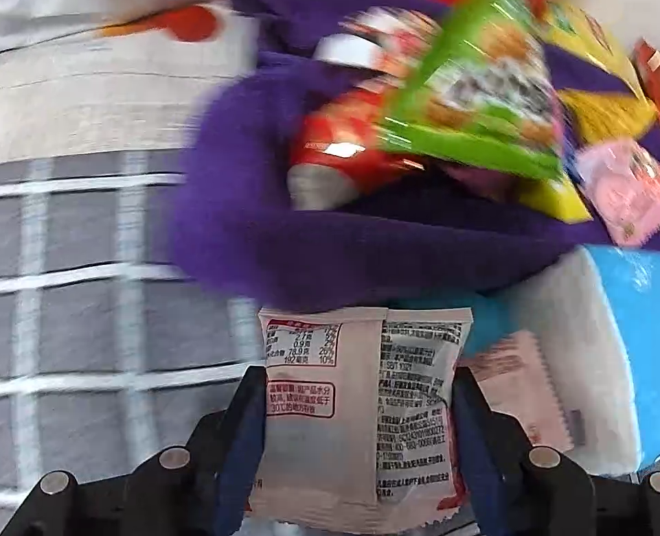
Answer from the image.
What depth does the camera see the spot at pixel (443,112) at?
A: 9 centimetres B: 13 centimetres
B
Guess how far the purple basket at (242,219) is from the lens.
A: 6 centimetres B: 3 centimetres C: 13 centimetres D: 28 centimetres
C
what is the distance from camera to the spot at pixel (126,370) minus the distance to the pale snack packet at (359,411)
A: 8 centimetres B: 2 centimetres C: 4 centimetres D: 15 centimetres
B
What depth does the camera see the spot at pixel (299,469) at?
A: 10 centimetres B: 31 centimetres C: 15 centimetres D: 22 centimetres
A
Quick check: how far is the purple basket at (242,219) from the spot at pixel (6,275)?
A: 18 centimetres B: 6 centimetres C: 3 centimetres D: 10 centimetres
D
